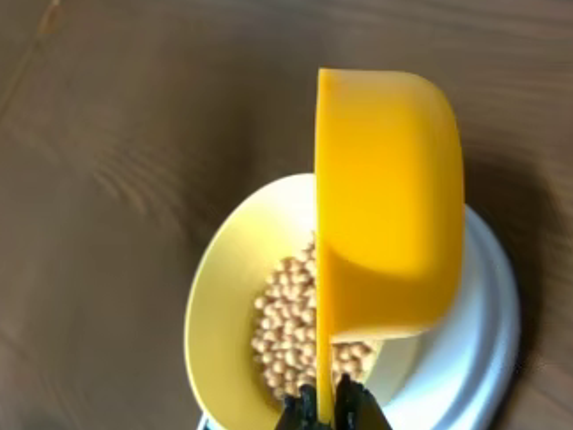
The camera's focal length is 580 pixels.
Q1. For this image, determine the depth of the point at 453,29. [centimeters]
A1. 35.1 centimeters

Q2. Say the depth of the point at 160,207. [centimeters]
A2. 50.3 centimeters

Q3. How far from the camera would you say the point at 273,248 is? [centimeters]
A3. 30.1 centimeters

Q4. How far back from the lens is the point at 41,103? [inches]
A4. 31.2 inches

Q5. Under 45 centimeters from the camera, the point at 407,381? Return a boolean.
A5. true

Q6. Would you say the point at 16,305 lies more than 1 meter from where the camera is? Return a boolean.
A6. false

